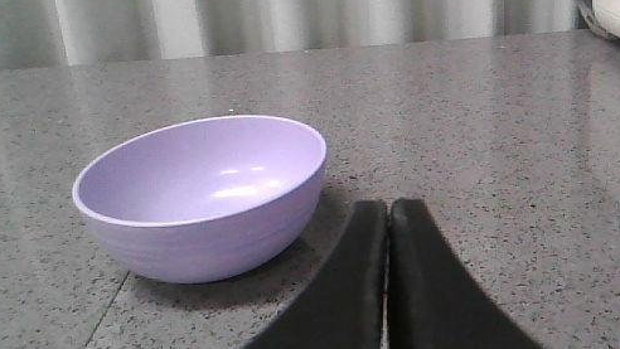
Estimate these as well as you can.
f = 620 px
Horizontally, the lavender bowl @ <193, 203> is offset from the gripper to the left.
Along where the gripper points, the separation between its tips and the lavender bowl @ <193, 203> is 24.1 cm.
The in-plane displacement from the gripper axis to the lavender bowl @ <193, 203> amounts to 12.1 cm left and 13.7 cm down.
